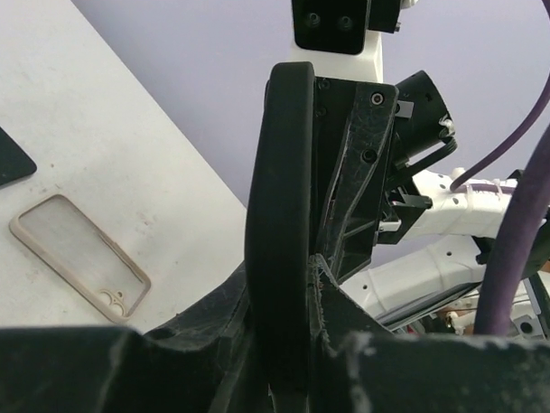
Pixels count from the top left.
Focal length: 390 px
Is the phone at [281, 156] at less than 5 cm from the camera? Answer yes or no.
No
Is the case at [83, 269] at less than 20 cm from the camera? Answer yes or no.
No
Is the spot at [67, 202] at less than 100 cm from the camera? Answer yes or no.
Yes
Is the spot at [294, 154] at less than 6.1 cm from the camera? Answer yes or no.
No
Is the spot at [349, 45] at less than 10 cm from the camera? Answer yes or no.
No
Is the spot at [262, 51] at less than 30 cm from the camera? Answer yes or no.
No
